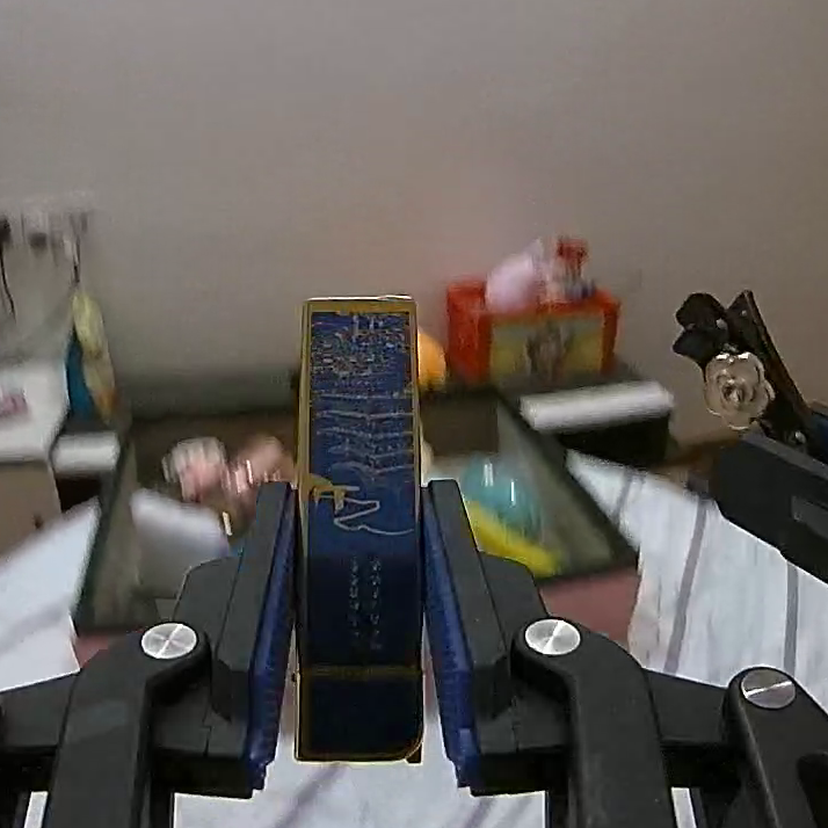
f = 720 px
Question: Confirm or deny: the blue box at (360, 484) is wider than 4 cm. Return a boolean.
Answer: False

